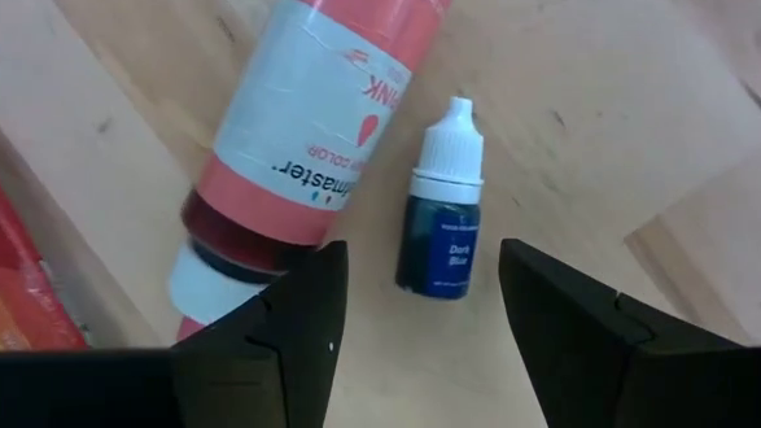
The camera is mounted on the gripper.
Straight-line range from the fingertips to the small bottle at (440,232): 16 mm.
